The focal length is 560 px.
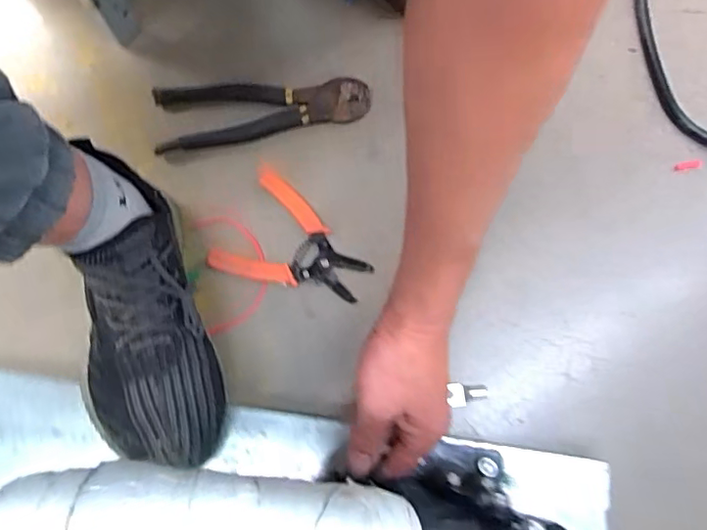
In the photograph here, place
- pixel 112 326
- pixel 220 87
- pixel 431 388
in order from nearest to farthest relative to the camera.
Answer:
pixel 431 388
pixel 112 326
pixel 220 87

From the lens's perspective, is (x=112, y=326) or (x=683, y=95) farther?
(x=683, y=95)

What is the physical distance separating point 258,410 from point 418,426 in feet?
0.54

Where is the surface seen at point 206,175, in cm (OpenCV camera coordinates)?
(-14.9, -9.1, 57.2)

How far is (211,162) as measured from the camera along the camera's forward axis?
0.57 metres

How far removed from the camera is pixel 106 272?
1.444ft

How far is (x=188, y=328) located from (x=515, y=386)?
302mm

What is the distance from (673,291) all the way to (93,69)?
2.097ft

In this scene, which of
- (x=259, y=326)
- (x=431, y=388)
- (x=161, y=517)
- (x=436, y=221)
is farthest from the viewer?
(x=259, y=326)

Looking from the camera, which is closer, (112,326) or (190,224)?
(112,326)

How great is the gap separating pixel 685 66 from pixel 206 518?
0.63 m

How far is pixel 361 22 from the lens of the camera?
600 mm

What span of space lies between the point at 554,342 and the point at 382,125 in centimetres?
28.4

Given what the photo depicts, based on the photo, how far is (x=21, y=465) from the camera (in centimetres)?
47.0

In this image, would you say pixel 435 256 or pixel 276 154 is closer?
pixel 435 256

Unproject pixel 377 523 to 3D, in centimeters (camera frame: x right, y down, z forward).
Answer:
(1.1, 12.0, 26.2)

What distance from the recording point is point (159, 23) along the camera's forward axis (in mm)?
621

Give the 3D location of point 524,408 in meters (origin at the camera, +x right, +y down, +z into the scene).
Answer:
(0.158, 0.133, 0.523)

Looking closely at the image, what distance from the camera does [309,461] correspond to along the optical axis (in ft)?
1.55

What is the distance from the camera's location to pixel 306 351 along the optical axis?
21.18 inches

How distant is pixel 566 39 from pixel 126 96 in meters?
0.48

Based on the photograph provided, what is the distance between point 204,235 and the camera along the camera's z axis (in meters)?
0.56

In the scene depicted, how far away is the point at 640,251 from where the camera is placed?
57.5 centimetres
